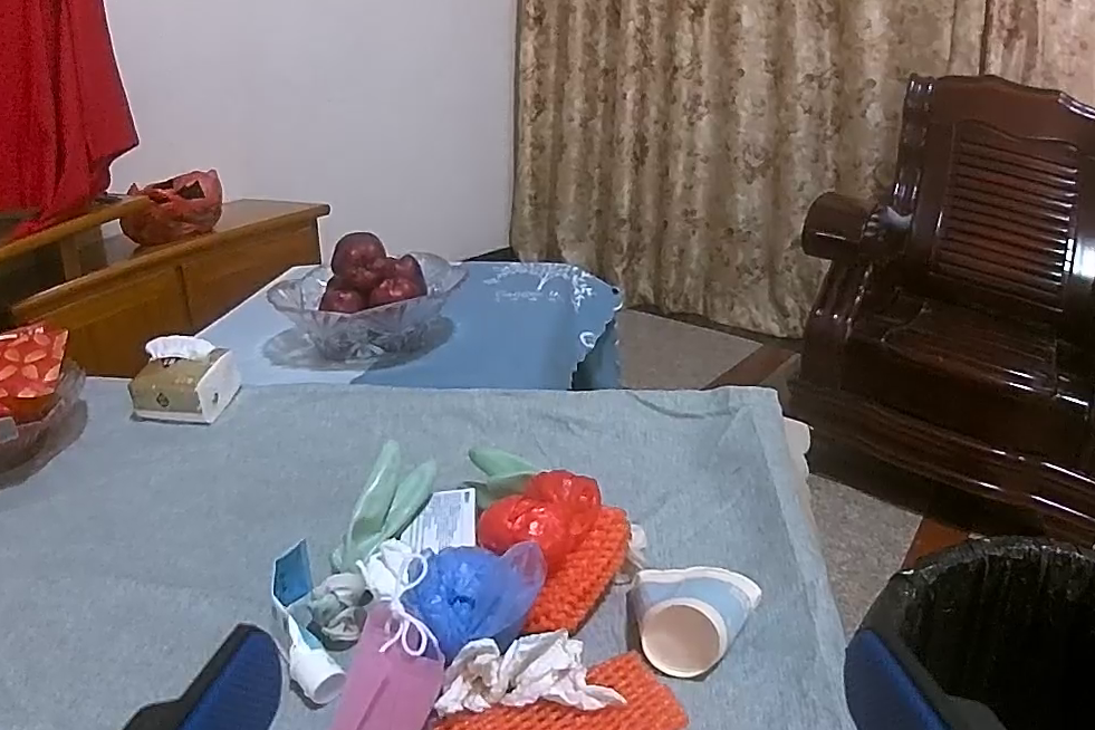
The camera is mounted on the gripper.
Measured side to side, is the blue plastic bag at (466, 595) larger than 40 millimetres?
yes
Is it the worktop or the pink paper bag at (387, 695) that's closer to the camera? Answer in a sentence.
Of the worktop and the pink paper bag at (387, 695), the one in front from the camera's view is the pink paper bag.
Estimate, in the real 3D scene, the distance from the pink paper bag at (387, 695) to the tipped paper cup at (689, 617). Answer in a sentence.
The estimated distance from the tipped paper cup to the pink paper bag at (387, 695) is 177 millimetres.
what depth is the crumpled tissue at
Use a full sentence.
The distance from the camera to the crumpled tissue comes out to 370 millimetres.
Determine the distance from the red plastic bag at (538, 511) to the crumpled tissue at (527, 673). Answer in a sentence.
The vector from the red plastic bag at (538, 511) to the crumpled tissue has a length of 100 millimetres.
